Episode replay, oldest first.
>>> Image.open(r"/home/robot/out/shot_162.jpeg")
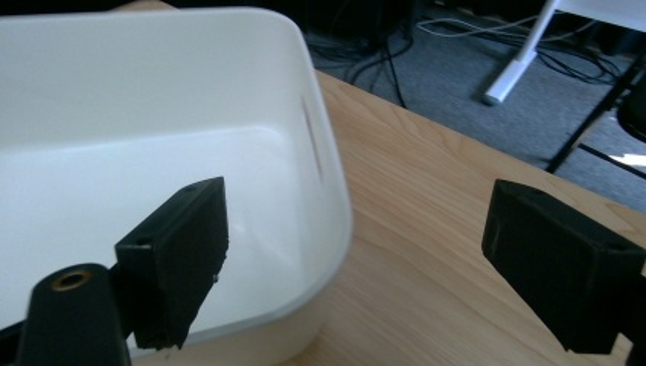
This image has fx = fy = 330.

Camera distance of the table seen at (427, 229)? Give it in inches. Close to 8.6 inches.
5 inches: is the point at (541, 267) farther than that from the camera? no
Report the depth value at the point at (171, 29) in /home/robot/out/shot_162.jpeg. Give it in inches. Close to 8.6 inches.
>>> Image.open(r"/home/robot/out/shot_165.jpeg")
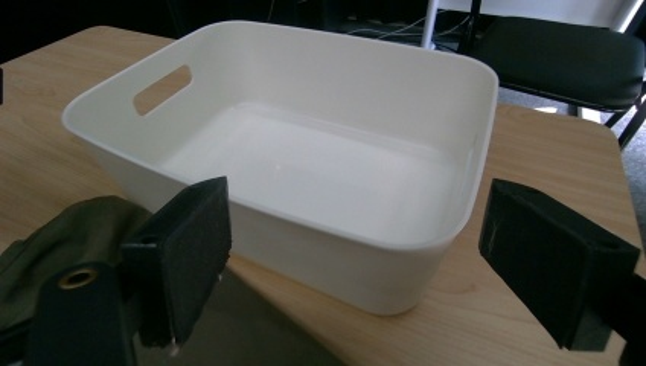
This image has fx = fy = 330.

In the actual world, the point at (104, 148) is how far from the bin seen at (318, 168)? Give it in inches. I get 6.8 inches.
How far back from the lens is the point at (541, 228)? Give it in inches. Looks like 2.9 inches.
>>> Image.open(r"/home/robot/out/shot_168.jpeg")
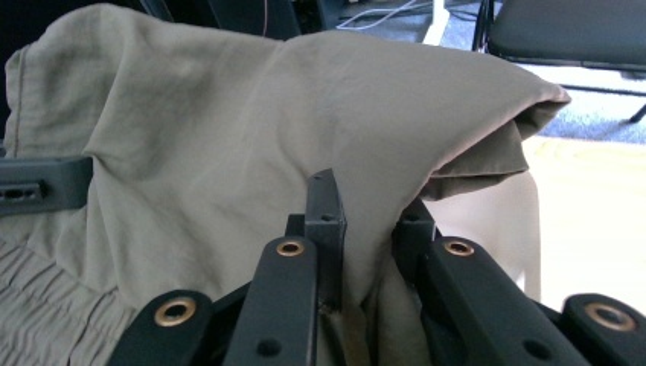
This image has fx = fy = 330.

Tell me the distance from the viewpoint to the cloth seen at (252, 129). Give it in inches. It's about 6.1 inches away.
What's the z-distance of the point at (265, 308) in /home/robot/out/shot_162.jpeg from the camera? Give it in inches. It's roughly 7.2 inches from the lens.
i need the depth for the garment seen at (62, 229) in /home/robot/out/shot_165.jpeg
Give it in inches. The camera is 8.5 inches from the garment seen at (62, 229) in /home/robot/out/shot_165.jpeg.
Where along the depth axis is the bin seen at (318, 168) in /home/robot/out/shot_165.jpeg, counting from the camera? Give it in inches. I'd say 12.3 inches.
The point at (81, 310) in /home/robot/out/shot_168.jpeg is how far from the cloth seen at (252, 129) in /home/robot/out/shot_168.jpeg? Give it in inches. Best guess: 4.1 inches.
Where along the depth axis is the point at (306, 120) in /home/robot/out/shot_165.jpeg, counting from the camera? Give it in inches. I'd say 14.4 inches.
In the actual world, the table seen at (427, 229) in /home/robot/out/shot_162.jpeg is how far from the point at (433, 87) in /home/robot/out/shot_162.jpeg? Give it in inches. About 50.4 inches apart.
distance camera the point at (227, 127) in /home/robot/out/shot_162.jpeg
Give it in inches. The depth is 10.9 inches.
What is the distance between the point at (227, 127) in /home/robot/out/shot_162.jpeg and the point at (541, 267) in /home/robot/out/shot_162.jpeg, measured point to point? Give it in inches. It's about 9.8 inches.
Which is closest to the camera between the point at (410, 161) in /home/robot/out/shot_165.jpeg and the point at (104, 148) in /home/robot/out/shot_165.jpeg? The point at (104, 148) in /home/robot/out/shot_165.jpeg is nearer.
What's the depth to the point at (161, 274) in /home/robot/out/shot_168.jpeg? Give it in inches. The point at (161, 274) in /home/robot/out/shot_168.jpeg sits about 5.2 inches away.
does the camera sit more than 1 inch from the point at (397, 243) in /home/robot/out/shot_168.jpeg yes
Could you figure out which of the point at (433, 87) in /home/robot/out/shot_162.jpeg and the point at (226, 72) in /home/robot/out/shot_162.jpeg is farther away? The point at (433, 87) in /home/robot/out/shot_162.jpeg sits farther back.
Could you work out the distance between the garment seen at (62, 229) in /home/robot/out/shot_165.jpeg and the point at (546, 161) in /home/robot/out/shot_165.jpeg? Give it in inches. Around 15.6 inches, point to point.
